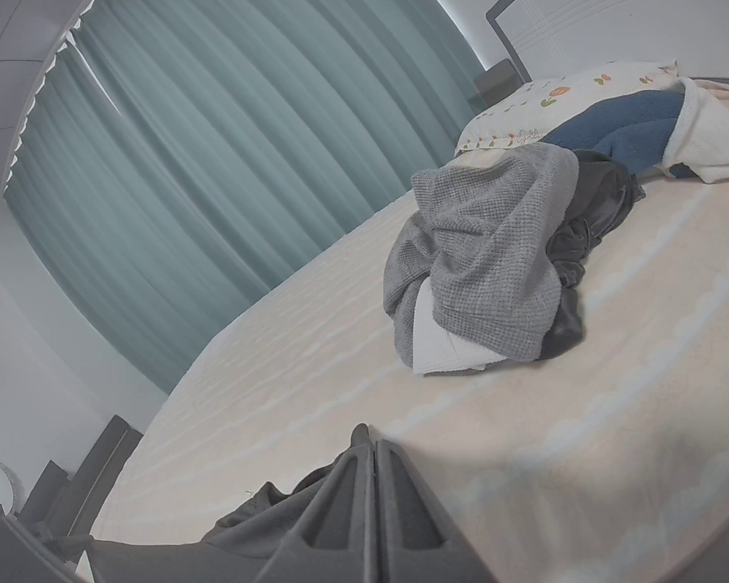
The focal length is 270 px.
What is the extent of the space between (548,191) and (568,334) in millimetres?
104

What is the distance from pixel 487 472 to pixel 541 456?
3.6 cm

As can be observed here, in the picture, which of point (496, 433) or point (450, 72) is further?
point (450, 72)

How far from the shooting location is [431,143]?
4.038 ft

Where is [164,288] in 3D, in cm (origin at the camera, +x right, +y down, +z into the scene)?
(-131.7, -3.8, 151.4)

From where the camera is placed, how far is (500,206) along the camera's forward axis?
0.18m

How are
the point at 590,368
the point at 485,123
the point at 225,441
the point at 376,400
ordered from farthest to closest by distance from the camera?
the point at 485,123 > the point at 225,441 > the point at 376,400 > the point at 590,368

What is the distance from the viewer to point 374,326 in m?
0.37

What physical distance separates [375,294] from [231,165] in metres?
1.23

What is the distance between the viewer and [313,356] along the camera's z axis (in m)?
0.42

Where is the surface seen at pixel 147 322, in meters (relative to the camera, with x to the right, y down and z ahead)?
(-1.595, 0.202, 1.624)

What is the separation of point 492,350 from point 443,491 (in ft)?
0.33

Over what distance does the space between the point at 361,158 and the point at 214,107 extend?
796 millimetres

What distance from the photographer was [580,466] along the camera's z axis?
0.10m

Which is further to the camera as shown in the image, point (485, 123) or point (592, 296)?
point (485, 123)

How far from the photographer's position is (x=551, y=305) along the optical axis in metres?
0.16

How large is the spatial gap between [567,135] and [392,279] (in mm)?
263

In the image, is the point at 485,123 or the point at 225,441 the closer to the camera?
the point at 225,441

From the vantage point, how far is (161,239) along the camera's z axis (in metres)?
1.37

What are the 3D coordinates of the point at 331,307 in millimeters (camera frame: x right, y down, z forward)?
(-67, 31, 537)

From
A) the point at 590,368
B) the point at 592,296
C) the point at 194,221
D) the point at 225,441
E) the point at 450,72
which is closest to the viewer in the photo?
the point at 590,368

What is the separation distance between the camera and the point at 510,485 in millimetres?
122

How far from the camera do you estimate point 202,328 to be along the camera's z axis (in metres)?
1.66
